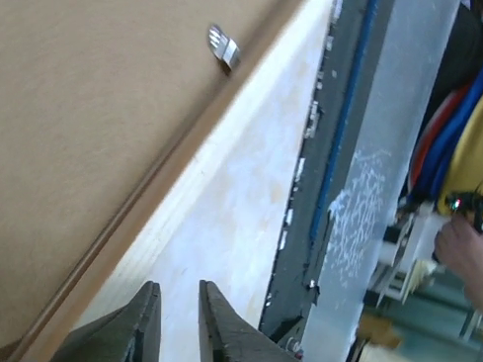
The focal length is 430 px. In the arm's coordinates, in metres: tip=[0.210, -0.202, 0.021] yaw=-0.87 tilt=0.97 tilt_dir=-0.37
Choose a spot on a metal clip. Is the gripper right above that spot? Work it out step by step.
Metal clip: at (225, 49)
Where the gripper would land: (144, 277)
Offset right in the image ≈ 0.050 m
Offset up in the image ≈ 0.075 m
Image right, in the arm's axes = (cos(yaw), sin(yaw)) = (cos(-0.87), sin(-0.87)) = (0.645, -0.764)
Image up, in the arm's axes = (-sin(yaw), cos(yaw)) = (0.764, 0.645)
Move = offset right × image right + offset up × image up = 0.050 × (0.645, -0.764) + 0.075 × (0.764, 0.645) = (0.090, 0.010) m
New position = tip + move = (0.210, -0.202) + (0.090, 0.010) = (0.300, -0.192) m
Distance to move = √(0.090² + 0.010²) = 0.091 m
Lined up (within 0.02 m)? 0.091 ≥ 0.02, so no
